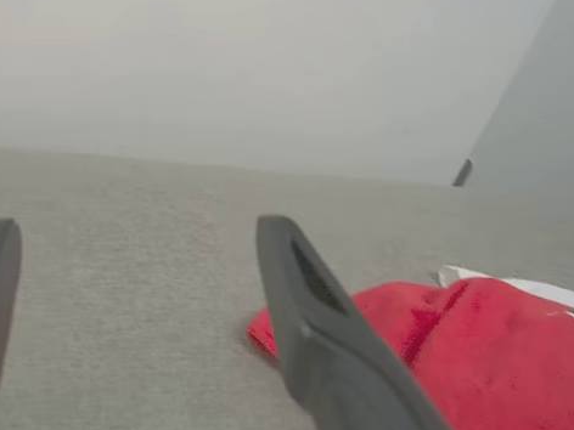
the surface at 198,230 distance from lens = 0.37m
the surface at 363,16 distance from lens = 0.63m
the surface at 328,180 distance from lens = 0.46m
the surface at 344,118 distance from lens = 0.72m
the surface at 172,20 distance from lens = 0.56m
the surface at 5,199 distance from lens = 0.35m
